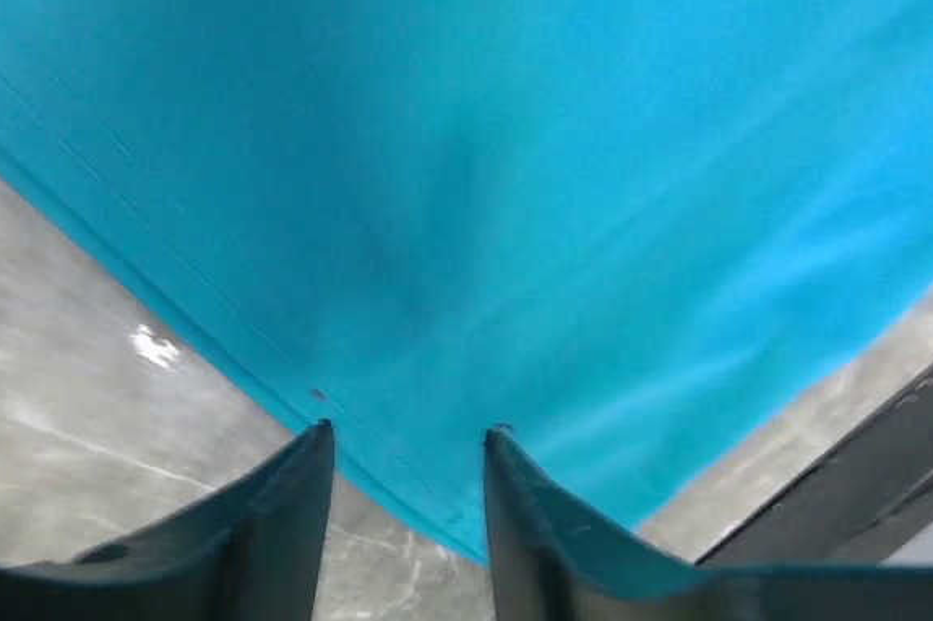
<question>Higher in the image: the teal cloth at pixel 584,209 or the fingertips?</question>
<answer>the teal cloth at pixel 584,209</answer>
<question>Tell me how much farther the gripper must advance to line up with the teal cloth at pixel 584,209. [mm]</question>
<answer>65</answer>
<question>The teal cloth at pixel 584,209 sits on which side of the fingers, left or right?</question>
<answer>right</answer>
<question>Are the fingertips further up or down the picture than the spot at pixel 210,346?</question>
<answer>down</answer>
